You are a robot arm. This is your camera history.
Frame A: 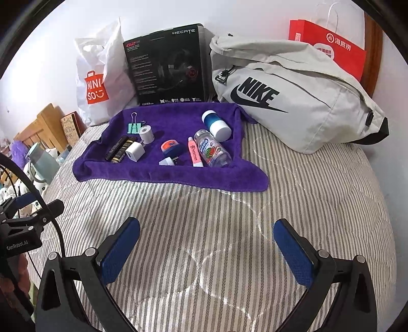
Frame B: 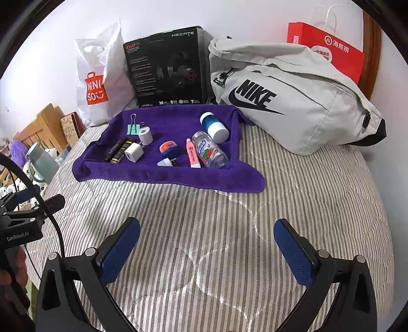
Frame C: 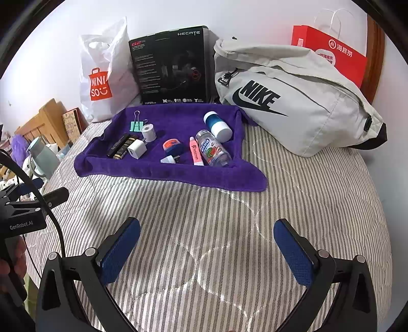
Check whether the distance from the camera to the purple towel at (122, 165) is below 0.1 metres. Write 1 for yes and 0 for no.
0

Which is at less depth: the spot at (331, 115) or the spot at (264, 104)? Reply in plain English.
In the comparison between the spot at (331, 115) and the spot at (264, 104), the closer to the camera is the spot at (331, 115).

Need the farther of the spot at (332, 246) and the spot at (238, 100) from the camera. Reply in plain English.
Checking the spot at (332, 246) against the spot at (238, 100), the farther from the camera turns out to be the spot at (238, 100).

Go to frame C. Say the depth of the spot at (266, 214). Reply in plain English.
The estimated depth of the spot at (266, 214) from the camera is 0.218 metres.

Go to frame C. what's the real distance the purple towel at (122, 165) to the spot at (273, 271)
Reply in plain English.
From the purple towel at (122, 165) to the spot at (273, 271) it is 0.293 metres.

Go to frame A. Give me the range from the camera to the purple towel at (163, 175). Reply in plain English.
The camera sees the purple towel at (163, 175) at a depth of 0.247 metres.

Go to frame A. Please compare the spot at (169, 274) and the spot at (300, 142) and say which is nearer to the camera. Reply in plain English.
Of the spot at (169, 274) and the spot at (300, 142), the one in front from the camera's view is the spot at (169, 274).

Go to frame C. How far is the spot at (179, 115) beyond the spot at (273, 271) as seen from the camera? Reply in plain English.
The difference in camera distance, the spot at (179, 115) minus the spot at (273, 271), is 0.212 metres.

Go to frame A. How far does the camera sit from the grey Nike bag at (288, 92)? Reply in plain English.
The camera's distance to the grey Nike bag at (288, 92) comes out to 0.224 metres.

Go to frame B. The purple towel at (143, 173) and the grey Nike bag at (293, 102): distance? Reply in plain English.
The direct distance between the purple towel at (143, 173) and the grey Nike bag at (293, 102) works out to 0.289 metres.

